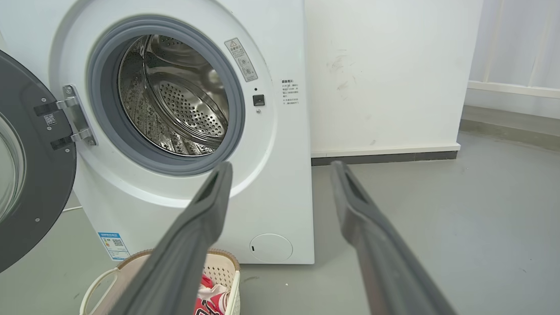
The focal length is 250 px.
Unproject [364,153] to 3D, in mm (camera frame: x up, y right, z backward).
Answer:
(18, 384, -1148)

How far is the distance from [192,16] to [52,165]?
1.371ft

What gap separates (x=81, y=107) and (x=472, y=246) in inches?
42.02

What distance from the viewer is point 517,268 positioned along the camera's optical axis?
628 millimetres

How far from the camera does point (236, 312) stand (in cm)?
49.6

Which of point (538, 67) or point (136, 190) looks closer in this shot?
point (136, 190)

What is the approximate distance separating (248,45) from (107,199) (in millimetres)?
524

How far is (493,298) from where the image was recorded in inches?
22.41

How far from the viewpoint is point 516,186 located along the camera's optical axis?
0.91 meters

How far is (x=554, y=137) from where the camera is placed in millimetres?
1115

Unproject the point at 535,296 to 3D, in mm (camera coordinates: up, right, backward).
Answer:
(-326, 596, -555)

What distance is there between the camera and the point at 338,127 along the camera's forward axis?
3.642ft

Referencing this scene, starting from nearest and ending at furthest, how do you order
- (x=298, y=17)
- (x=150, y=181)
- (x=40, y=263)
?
(x=298, y=17), (x=150, y=181), (x=40, y=263)

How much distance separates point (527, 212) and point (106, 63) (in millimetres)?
1260

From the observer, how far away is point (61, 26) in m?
0.45

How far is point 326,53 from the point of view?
3.201 ft

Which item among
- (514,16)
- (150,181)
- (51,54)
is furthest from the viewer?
(514,16)

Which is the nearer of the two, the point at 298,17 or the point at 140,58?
the point at 298,17

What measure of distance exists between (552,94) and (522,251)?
3.682 feet

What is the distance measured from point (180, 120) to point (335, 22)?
2.244 feet

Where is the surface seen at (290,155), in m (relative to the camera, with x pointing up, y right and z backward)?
(0.004, 0.021, -0.526)

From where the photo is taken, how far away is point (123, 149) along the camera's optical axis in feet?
1.90

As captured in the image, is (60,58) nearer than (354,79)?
Yes
